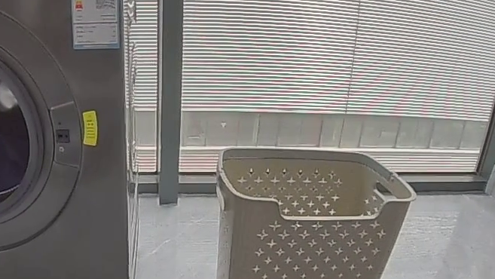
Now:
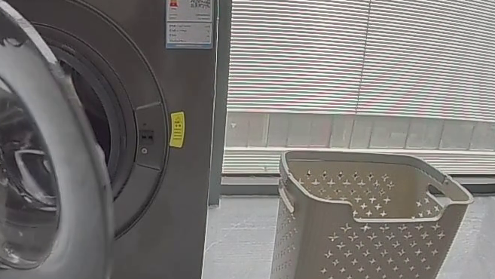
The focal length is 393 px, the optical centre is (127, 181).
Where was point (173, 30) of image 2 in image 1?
[80, 31]
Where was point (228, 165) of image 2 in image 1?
[188, 164]
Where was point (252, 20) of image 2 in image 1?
[208, 19]
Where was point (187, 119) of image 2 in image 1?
[99, 118]
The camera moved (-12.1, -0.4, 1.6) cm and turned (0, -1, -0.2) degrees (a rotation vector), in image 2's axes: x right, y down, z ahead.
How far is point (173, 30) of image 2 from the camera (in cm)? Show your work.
In image 1: (80, 31)
Lens distortion: too large to triangulate
Depth ≈ 52.2 cm
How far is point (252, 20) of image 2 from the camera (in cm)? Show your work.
In image 1: (208, 19)
Lens distortion: too large to triangulate
Depth ≈ 117.4 cm
